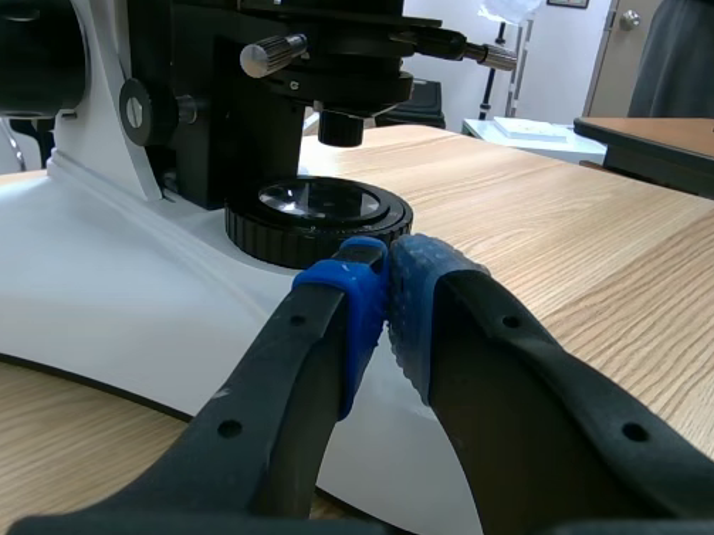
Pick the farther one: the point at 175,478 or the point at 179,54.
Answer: point at 179,54
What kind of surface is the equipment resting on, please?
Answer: It is resting on a light table with a wood-grain pattern.
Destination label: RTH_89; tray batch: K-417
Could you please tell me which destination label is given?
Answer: The label is RTH_89.
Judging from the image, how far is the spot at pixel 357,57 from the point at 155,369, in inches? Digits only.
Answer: 4.8
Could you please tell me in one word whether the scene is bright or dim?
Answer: Bright
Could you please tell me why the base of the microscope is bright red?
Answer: The base of the microscope is actually white, not red.
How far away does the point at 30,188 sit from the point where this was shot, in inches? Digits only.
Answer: 9.6
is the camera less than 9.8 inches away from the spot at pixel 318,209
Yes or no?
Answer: Yes
